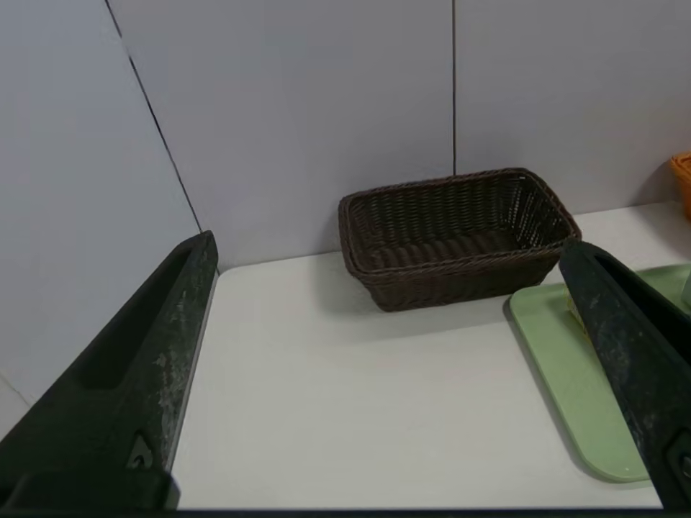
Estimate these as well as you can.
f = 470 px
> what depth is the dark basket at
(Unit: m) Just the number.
0.739
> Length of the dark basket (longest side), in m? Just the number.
0.293
